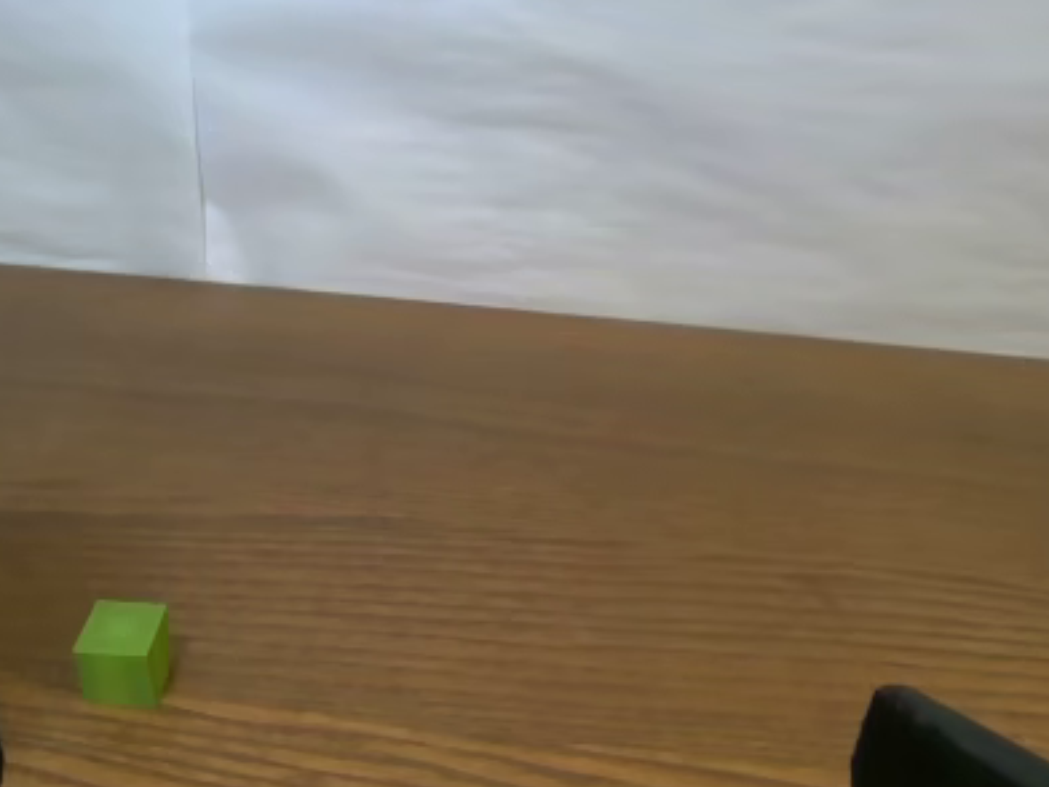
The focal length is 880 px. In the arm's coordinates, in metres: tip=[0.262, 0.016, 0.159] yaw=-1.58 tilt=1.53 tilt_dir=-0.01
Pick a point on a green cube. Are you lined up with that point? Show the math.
Green cube: at (124, 635)
Going straight down, the gripper lands: below the image
Error right in the image: about -0.103 m
Error up in the image: about 0.165 m
Image right, in the arm's axes = (cos(yaw), sin(yaw)) = (cos(-1.58), sin(-1.58)) = (-0.009, -1.000)
Image up, in the arm's axes = (-sin(yaw), cos(yaw)) = (1.000, -0.009)
Move = error right * image right + error up * image up = -0.103 * (-0.009, -1.000) + 0.165 * (1.000, -0.009) = (0.166, 0.102) m
Goal = tip + move = (0.262, 0.016) + (0.166, 0.102) = (0.428, 0.118) m
Distance to move = sqrt(0.166^2 + 0.102^2) = 0.195 m
Lined up (within 0.02 m)? 0.195 >= 0.02, so no
